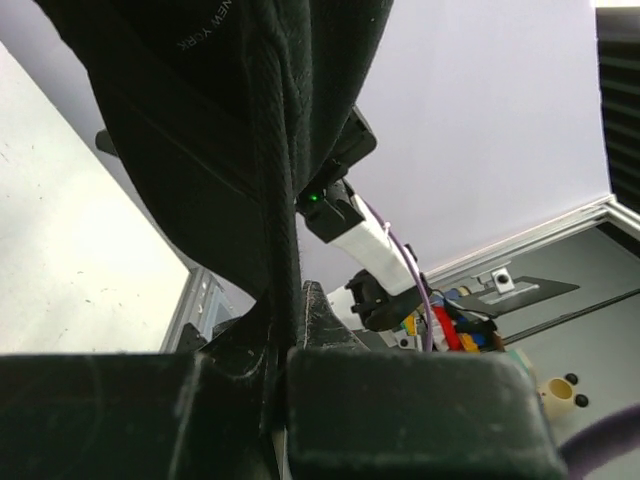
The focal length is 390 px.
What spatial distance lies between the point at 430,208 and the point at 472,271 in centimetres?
20.3

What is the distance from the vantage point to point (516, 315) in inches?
129.14

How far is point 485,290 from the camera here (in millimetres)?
998

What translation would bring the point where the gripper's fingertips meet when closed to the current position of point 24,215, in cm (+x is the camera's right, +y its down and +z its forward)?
(-39.1, -5.6, 38.5)

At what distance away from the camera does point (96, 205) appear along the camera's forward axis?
683 mm

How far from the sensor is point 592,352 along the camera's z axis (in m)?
2.822

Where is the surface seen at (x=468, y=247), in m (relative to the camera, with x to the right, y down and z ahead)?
(0.386, 0.009, 0.970)

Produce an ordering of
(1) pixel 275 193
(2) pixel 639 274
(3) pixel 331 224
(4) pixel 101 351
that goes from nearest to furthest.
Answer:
(1) pixel 275 193
(3) pixel 331 224
(4) pixel 101 351
(2) pixel 639 274

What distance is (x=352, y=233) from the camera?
1.564 feet

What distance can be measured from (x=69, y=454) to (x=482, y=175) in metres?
0.943

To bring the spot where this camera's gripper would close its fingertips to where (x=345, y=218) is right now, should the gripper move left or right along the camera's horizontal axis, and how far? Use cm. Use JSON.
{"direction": "right", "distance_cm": 4.3}

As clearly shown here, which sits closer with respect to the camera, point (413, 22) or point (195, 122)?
point (195, 122)

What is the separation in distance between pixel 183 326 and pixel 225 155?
720 mm

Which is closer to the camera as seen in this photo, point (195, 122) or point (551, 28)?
point (195, 122)

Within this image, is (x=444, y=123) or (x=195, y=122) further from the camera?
(x=444, y=123)

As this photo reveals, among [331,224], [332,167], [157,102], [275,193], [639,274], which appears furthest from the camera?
[639,274]

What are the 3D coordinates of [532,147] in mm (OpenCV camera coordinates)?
(475, -208, 841)

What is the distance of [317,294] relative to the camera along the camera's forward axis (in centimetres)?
12.3

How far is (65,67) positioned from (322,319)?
826mm

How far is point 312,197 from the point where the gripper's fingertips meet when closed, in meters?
0.285

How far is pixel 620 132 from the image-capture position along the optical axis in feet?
8.693

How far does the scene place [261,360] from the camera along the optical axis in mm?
73

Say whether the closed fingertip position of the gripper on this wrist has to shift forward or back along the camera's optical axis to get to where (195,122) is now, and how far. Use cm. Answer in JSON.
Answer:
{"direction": "back", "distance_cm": 4.3}

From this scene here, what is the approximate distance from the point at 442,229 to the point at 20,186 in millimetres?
822

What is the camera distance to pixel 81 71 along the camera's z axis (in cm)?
71.0

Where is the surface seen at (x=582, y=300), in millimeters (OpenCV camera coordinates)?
(2165, 455, 3114)

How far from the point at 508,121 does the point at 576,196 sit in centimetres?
27.6
